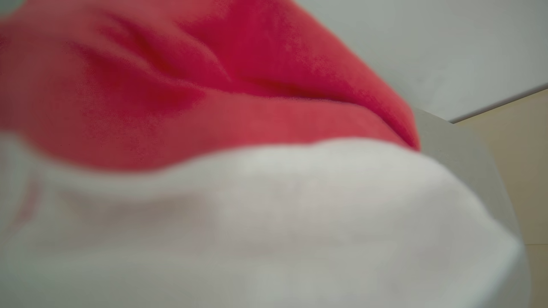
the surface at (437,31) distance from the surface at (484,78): 9 inches
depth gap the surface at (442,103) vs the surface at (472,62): 5 inches
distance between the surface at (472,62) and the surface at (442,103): 6 inches
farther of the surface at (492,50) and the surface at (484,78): the surface at (484,78)
